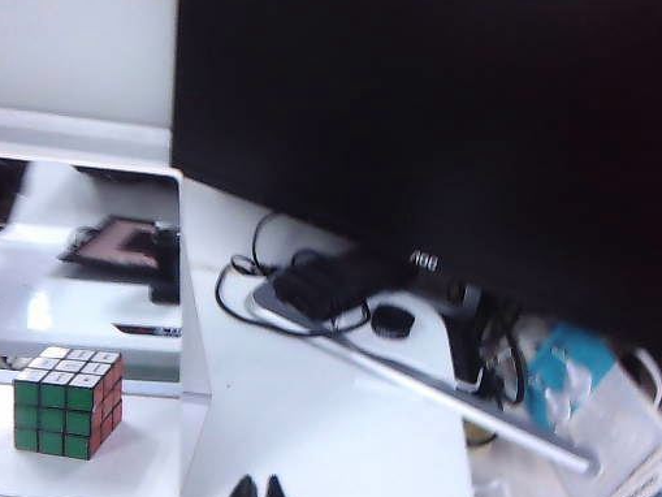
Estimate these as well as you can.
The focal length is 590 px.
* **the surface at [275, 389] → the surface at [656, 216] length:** 30 centimeters
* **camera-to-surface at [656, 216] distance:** 40 centimeters
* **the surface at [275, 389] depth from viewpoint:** 48 centimeters
